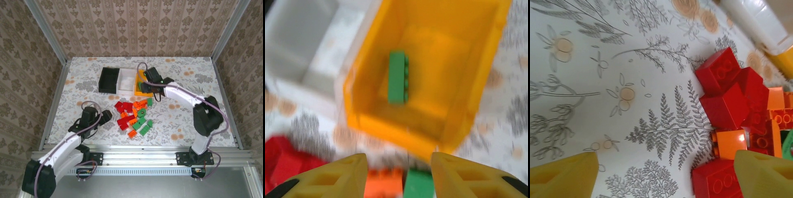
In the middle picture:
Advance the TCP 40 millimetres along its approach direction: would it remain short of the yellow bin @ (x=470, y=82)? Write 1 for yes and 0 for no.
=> 1
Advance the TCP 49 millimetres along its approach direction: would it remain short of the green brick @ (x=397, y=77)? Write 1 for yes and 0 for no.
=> 1
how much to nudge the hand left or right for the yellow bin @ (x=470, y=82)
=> right 7.2 centimetres
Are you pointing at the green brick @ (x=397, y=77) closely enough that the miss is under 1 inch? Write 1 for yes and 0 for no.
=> 1
